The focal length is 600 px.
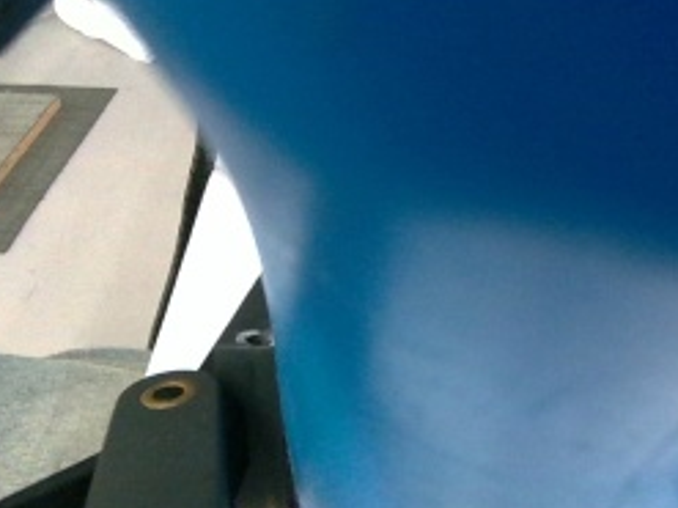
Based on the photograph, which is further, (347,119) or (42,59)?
(42,59)

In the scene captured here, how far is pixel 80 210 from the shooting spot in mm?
1342

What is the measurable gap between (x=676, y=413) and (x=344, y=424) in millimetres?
35

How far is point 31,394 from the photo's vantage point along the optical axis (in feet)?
1.195

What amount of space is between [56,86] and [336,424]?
1865mm

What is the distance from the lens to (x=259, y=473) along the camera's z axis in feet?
0.270

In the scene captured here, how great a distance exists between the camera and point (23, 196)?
138.0cm

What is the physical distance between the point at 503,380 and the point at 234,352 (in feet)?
0.137

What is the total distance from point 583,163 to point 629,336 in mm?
17

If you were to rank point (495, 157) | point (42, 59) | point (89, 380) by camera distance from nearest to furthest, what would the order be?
point (495, 157), point (89, 380), point (42, 59)

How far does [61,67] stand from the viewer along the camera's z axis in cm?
178.8

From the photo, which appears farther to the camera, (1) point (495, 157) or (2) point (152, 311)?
(2) point (152, 311)

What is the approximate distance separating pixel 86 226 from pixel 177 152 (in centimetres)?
28.5

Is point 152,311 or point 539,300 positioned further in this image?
point 152,311

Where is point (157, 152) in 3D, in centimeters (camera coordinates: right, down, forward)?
(-42.3, -24.1, 147.5)

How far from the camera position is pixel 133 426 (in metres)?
0.072

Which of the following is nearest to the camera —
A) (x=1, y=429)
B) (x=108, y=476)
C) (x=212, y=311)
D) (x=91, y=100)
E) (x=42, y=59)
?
(x=108, y=476)

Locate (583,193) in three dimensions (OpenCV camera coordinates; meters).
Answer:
(0.018, -0.005, 0.043)

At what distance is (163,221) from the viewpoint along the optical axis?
4.269ft

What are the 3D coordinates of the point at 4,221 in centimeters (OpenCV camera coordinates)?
(-69.0, -6.9, 133.0)

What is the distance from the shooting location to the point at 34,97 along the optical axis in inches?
64.80

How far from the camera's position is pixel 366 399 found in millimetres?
63

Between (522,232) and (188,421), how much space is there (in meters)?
0.047
